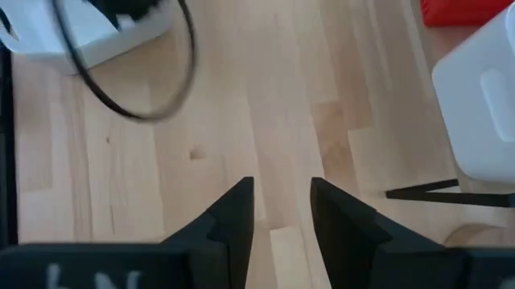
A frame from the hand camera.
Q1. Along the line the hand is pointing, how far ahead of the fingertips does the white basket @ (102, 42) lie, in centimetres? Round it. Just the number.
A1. 28

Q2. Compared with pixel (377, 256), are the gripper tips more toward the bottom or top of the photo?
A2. Top.

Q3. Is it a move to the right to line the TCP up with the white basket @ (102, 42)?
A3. No.

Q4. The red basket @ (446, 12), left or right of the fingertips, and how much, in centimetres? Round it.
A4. 17 right

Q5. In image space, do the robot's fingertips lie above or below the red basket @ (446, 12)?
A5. Below.

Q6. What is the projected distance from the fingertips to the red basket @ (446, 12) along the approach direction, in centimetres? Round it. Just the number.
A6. 18

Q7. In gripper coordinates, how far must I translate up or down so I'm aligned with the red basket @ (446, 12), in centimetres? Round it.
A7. 9 up

